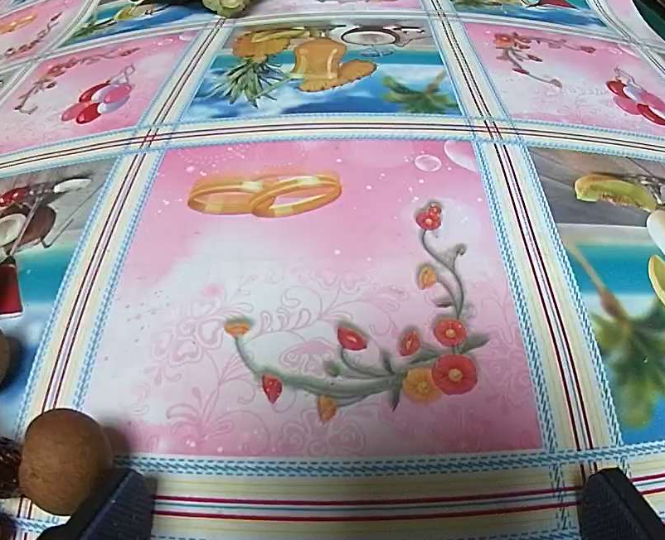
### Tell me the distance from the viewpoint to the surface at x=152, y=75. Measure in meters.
Roughly 0.255 m from the viewpoint.

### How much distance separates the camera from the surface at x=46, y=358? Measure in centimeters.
About 13.6 cm from the camera.

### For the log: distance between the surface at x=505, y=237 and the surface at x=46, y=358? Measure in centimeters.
~14.9 cm

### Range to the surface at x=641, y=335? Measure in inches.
Approximately 5.2 in.

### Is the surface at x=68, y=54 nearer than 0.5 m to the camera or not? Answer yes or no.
yes

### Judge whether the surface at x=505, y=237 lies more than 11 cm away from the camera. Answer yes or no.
yes

